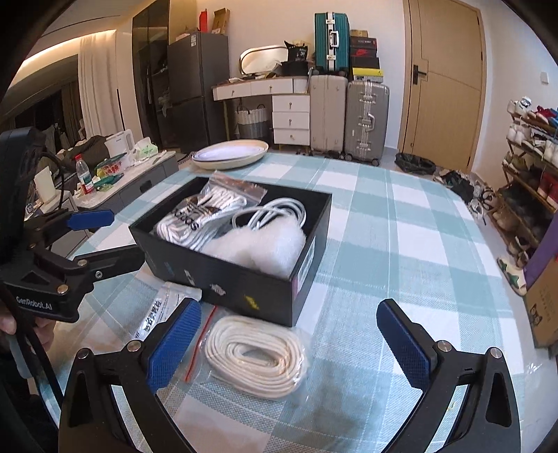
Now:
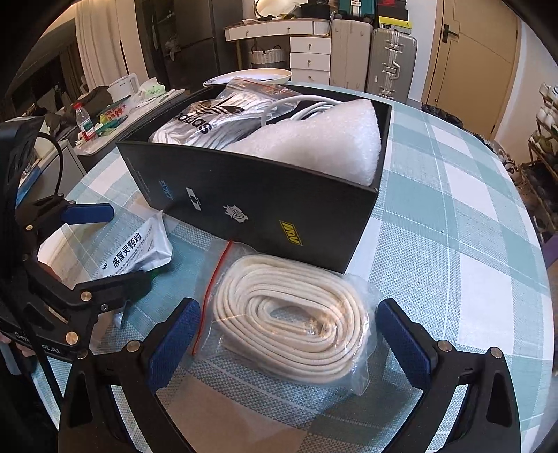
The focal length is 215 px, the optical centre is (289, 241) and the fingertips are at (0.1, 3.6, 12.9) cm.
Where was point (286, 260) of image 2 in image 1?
[251, 318]
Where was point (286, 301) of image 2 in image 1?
[252, 345]
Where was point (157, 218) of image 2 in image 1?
[165, 288]
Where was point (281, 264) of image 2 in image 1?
[248, 322]
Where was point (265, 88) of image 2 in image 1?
[239, 183]
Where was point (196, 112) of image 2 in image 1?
[187, 208]
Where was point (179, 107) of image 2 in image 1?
[174, 200]
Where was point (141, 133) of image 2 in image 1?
[147, 223]
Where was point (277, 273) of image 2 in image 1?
[246, 327]
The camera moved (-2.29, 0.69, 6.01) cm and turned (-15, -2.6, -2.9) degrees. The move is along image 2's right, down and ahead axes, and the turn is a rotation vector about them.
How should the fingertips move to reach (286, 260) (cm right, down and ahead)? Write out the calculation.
Match in image 1: (251, 318)
Lens distortion: too large to triangulate
Estimated depth ≈ 11.8 cm
Right of the camera = (x - centre x) × depth / focal length = (286 - 289) × 11.8 / 215 = -0.2 cm
Down from the camera = (y - centre y) × depth / focal length = (260 - 241) × 11.8 / 215 = 1.0 cm
From the fingertips = (right, down, depth) - fingertips = (-0.2, 1.0, 11.8) - (0.1, 3.6, 12.9) = (-0.3, -2.6, -1.1) cm
Is that point where the fingertips would close? no
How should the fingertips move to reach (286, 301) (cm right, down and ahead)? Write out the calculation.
Match in image 1: (252, 345)
Lens distortion: too large to triangulate
Estimated depth ≈ 9.9 cm
Right of the camera = (x - centre x) × depth / focal length = (286 - 289) × 9.9 / 215 = -0.1 cm
Down from the camera = (y - centre y) × depth / focal length = (301 - 241) × 9.9 / 215 = 2.8 cm
From the fingertips = (right, down, depth) - fingertips = (-0.1, 2.8, 9.9) - (0.1, 3.6, 12.9) = (-0.2, -0.8, -3.0) cm
Is that point where the fingertips would close? maybe
